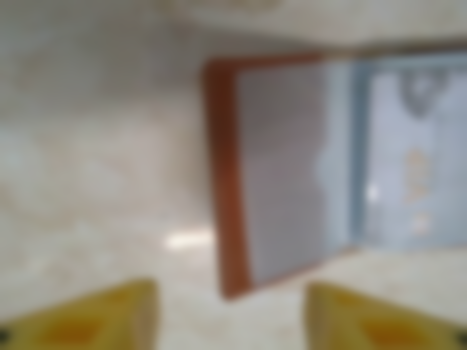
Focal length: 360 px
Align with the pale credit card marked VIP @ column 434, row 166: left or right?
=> Right
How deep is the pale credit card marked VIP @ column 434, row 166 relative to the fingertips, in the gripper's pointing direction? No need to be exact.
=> 0.08 metres
